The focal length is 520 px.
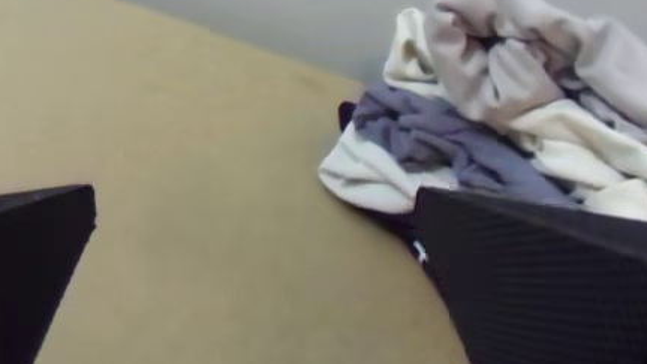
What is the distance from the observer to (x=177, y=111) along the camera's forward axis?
1.345 feet

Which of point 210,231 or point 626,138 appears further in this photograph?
point 210,231

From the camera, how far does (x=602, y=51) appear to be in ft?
0.800

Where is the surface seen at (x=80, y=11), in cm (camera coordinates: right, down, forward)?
(-25.9, -17.6, 48.3)

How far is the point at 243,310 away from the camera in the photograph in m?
0.286

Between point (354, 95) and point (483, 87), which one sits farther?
point (354, 95)

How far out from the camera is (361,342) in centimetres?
29.6

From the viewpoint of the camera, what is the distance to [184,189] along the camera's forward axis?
1.129 feet

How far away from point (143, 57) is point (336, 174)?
0.225 metres

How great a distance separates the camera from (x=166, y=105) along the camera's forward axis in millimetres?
412

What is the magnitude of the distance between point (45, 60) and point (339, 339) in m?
0.335

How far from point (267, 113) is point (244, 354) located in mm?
245

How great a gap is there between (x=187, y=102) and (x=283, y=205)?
0.134m

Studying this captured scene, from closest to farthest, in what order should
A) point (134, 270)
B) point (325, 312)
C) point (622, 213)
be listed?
point (622, 213), point (134, 270), point (325, 312)

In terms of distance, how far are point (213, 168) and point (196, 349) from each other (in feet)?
0.506

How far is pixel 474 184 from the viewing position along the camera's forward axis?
0.989ft

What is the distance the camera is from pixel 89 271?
26.5 cm

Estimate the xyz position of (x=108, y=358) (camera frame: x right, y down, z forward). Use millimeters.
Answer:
(-102, 93, 231)

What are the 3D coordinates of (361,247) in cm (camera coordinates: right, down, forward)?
(2.7, 4.7, 36.0)

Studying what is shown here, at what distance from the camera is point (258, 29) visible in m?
0.586

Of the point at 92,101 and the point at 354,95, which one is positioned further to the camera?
the point at 354,95

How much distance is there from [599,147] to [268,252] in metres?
0.206

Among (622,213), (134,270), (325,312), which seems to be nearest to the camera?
(622,213)
